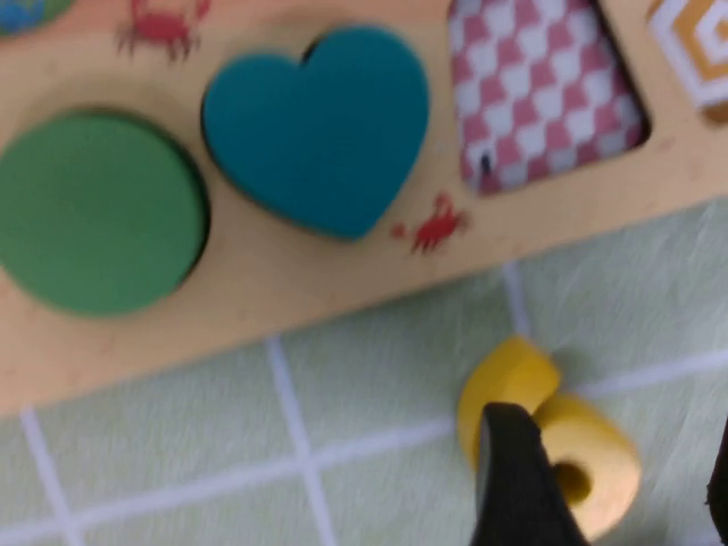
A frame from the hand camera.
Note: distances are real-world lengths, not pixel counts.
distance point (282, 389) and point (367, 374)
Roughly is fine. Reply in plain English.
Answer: About 16 mm.
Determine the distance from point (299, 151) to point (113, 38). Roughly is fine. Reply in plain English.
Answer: The distance is about 35 mm.
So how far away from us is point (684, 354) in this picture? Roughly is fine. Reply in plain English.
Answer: Looks like 136 mm.
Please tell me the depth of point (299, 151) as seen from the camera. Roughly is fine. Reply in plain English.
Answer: The camera is 111 mm from point (299, 151).
